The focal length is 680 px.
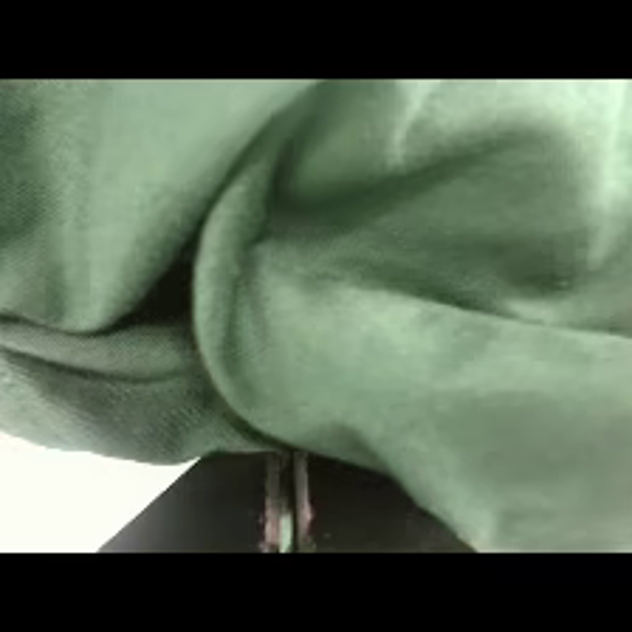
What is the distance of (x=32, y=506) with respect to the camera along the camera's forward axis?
153 mm

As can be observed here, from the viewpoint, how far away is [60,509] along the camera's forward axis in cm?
15.9
